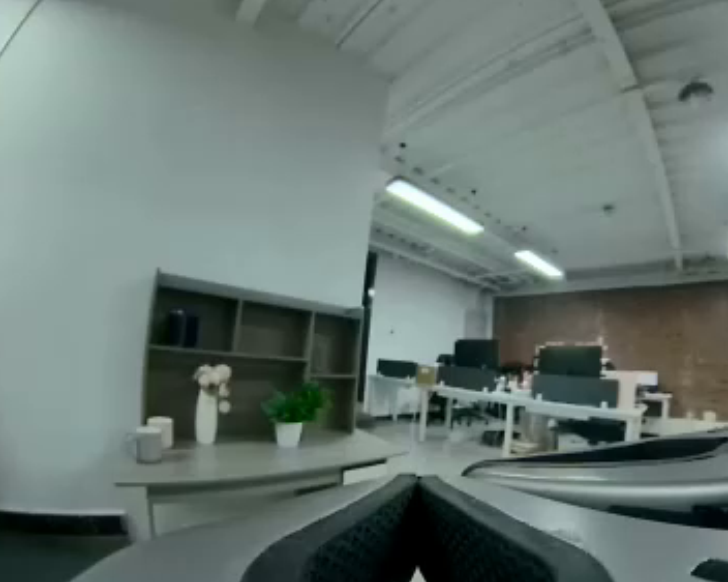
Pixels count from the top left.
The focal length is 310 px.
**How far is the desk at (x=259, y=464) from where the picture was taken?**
Depth: 0.90 metres.

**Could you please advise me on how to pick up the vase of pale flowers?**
Grip the vase gently around its body and keep it upright, taking care not to knock the flowers.

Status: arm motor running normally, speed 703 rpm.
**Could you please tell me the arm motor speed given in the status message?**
The arm motor speed is 703 rpm.

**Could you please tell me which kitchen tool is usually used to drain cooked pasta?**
A colander

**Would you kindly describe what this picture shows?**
It shows an office with a desk and shelf unit holding mugs, flowers and a potted plant against a pale wall, with more desks and monitors further back and dark gripper parts in the foreground.

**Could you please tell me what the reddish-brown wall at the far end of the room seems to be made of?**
It seems to be made of brick.

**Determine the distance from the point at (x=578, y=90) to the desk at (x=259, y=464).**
Estimated: 2.66 metres.

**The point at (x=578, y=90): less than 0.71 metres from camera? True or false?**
false

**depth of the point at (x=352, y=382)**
The camera is 1.43 metres from the point at (x=352, y=382).

